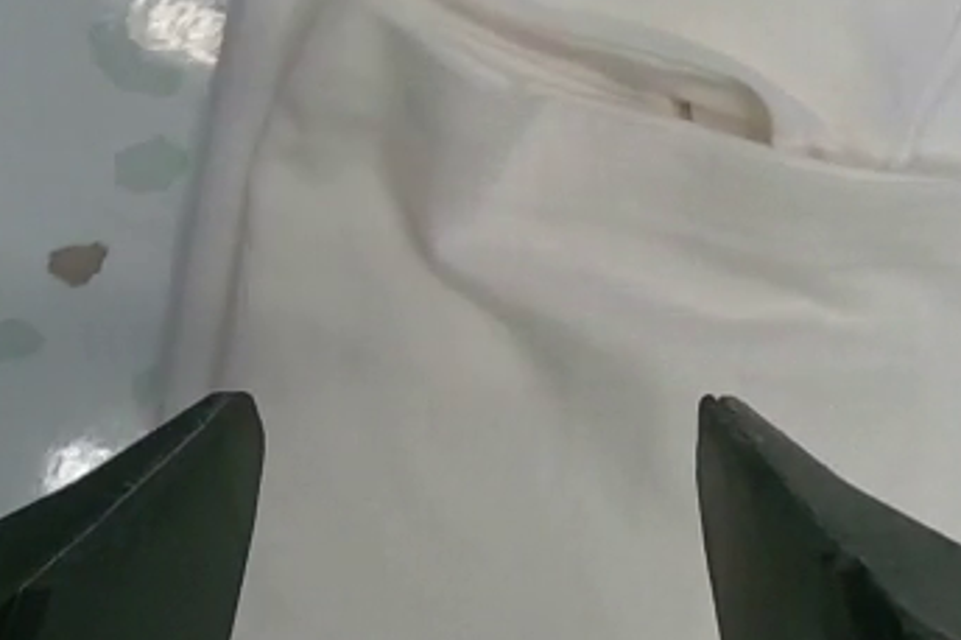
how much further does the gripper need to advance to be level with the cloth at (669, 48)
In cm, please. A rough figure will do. 13 cm.
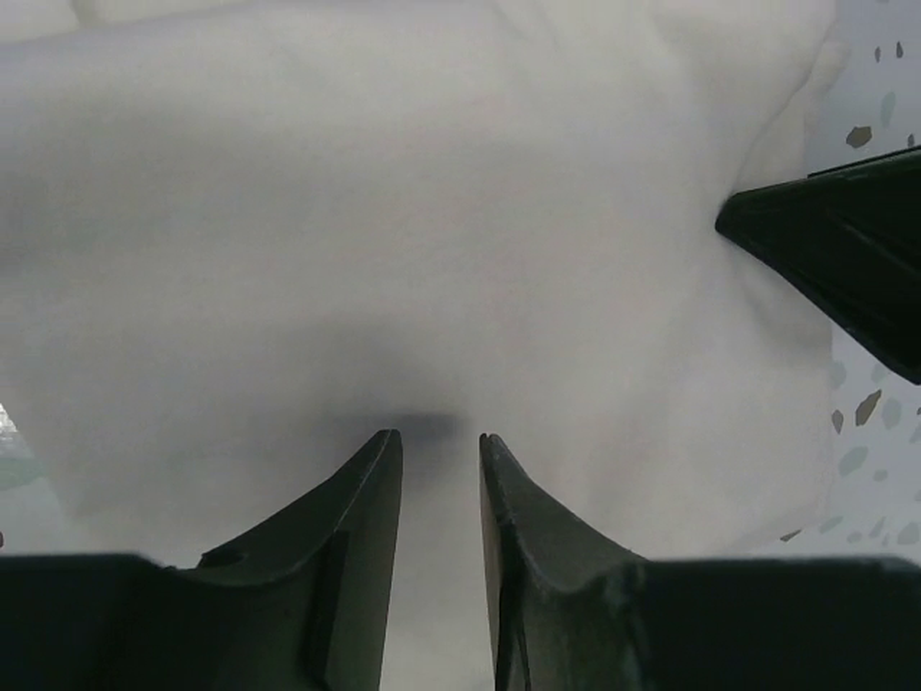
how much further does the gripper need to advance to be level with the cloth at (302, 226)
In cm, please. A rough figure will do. 5 cm.
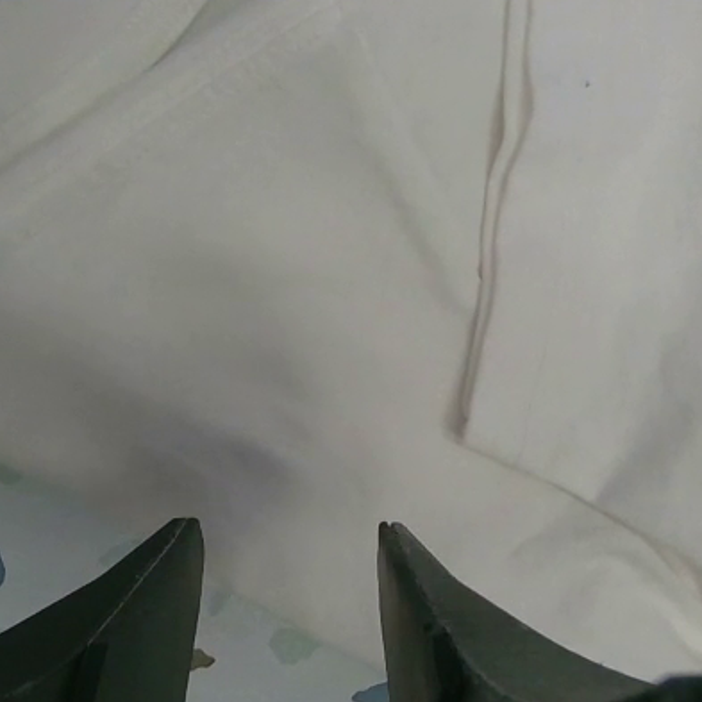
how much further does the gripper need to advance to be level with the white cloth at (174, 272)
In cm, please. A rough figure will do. 5 cm.
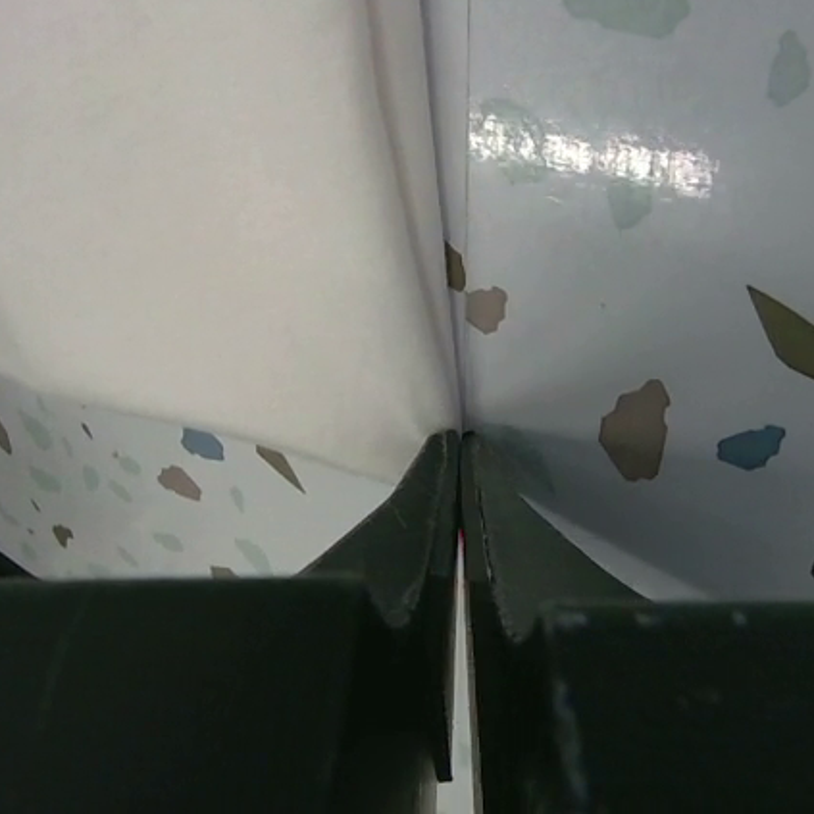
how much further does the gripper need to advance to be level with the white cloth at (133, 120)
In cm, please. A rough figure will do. 6 cm.
